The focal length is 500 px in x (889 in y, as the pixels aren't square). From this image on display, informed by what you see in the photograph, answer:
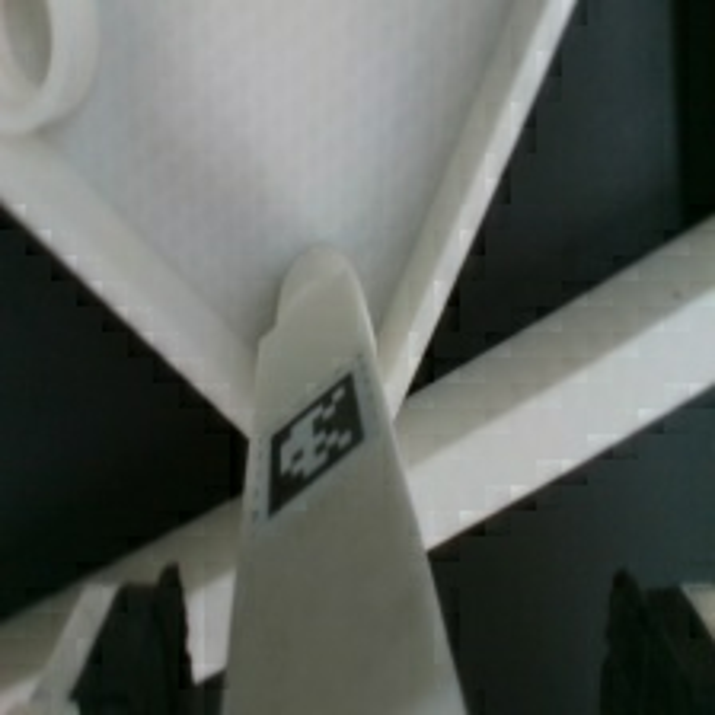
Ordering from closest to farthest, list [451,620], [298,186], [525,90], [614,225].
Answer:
[525,90]
[298,186]
[614,225]
[451,620]

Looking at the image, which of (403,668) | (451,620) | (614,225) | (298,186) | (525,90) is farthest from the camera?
(451,620)

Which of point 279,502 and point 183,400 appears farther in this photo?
point 183,400

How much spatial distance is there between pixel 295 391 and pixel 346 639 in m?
0.057

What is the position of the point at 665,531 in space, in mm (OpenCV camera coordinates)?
(138, 46, 230)

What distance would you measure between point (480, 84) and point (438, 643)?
0.458ft

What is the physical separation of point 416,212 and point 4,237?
5.56 inches

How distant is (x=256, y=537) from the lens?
9.4 centimetres

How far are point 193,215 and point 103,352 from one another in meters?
0.044

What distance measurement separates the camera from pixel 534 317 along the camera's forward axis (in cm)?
20.1

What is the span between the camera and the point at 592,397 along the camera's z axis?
17.8 centimetres

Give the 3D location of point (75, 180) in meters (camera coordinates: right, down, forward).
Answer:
(-0.093, -0.031, 0.163)

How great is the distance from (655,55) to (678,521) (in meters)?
0.119

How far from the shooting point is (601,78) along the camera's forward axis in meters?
0.186

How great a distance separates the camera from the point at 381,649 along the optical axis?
0.217 ft

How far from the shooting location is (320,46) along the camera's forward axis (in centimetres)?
16.9

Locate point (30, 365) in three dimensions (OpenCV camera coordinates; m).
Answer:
(-0.118, 0.003, 0.179)

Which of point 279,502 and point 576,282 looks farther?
point 576,282

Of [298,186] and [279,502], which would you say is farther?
[298,186]

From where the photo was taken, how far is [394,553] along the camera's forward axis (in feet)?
0.245

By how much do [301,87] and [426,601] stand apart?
0.127 m

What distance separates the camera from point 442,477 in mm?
177

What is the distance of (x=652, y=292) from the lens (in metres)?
0.187
